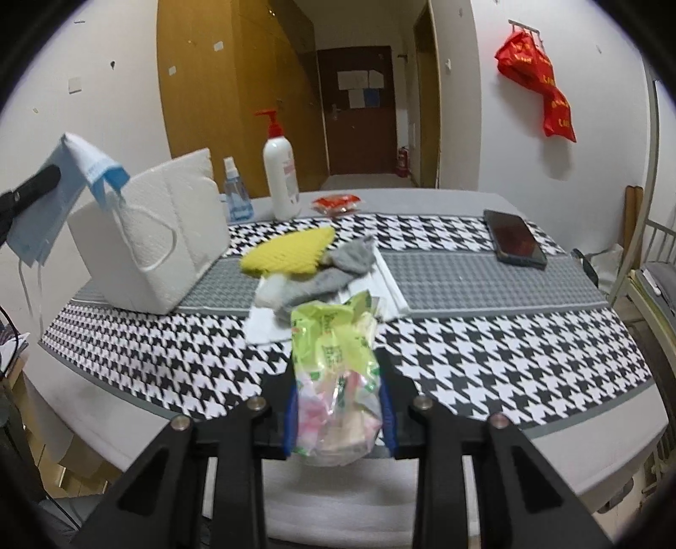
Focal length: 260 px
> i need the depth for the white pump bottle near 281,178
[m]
About 0.391 m from the camera.
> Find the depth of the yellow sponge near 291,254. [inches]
Estimated at 11.3 in.
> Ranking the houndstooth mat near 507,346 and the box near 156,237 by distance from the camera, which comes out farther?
It would be the box.
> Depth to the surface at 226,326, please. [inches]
That's 9.5 in.
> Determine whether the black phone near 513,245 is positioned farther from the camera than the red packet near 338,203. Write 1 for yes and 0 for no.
0
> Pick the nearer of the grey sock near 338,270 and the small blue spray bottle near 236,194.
It looks like the grey sock is nearer.
